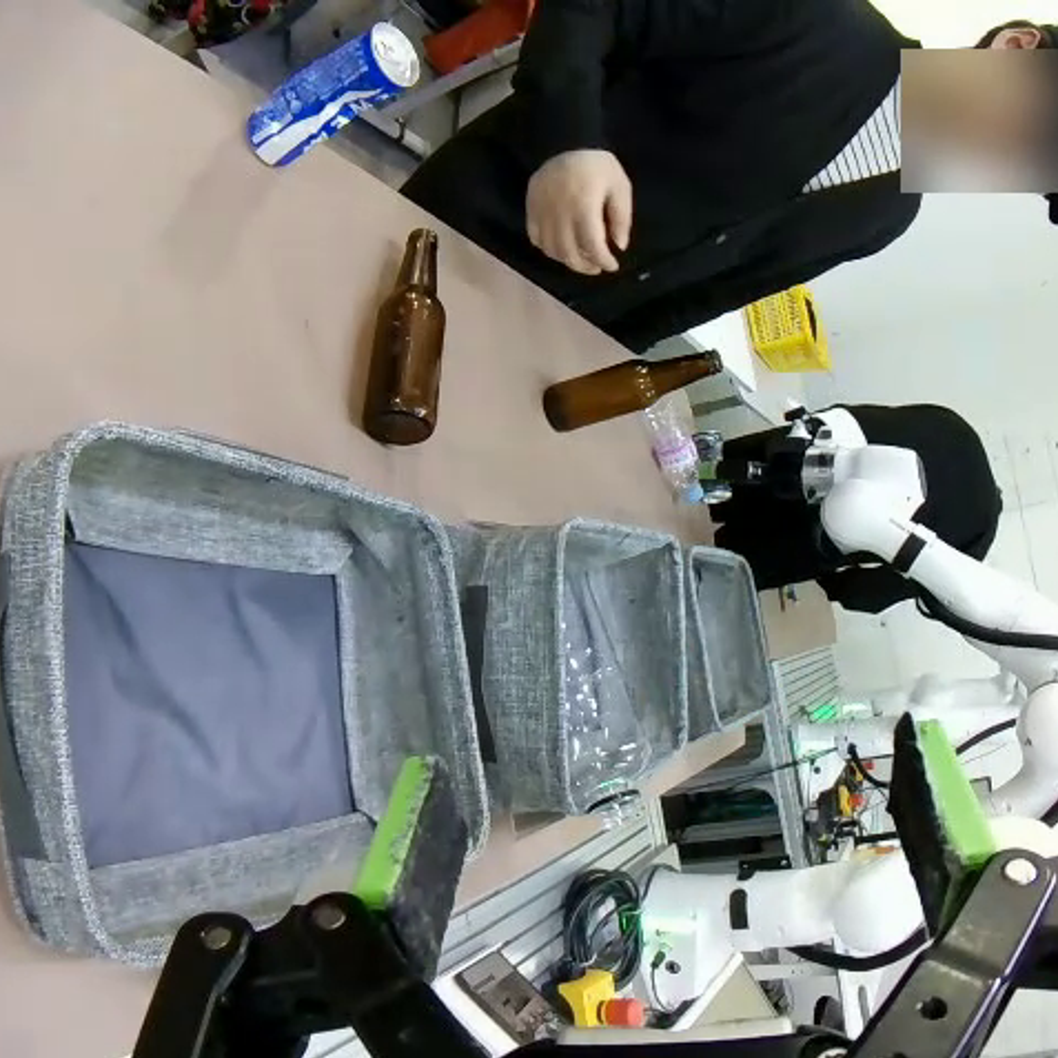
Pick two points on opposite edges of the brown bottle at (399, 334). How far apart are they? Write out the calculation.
Physical span: about 5.3 cm
Opposite edges: (374, 331), (443, 341)
Span in the image = sqrt((443 - 374)^2 + (341 - 331)^2) = 70 px
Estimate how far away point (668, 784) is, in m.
0.94
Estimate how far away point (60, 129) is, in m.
0.33
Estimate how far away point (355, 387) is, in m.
0.56
